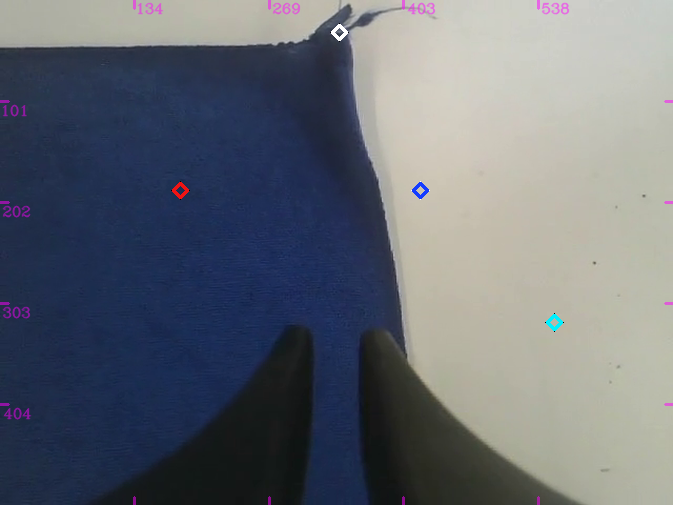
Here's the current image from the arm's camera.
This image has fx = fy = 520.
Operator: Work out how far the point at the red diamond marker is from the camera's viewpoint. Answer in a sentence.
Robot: The distance from the camera to the point at the red diamond marker comes out to 23.1 cm.
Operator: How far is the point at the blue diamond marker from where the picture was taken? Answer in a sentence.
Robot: The distance from the camera to the point at the blue diamond marker is 25.0 cm.
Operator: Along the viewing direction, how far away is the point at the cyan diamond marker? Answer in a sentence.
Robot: In this image, the depth of the point at the cyan diamond marker is roughly 24.3 cm.
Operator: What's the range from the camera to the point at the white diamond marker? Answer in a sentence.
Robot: In camera coordinates, the point at the white diamond marker has a depth of 26.3 cm.
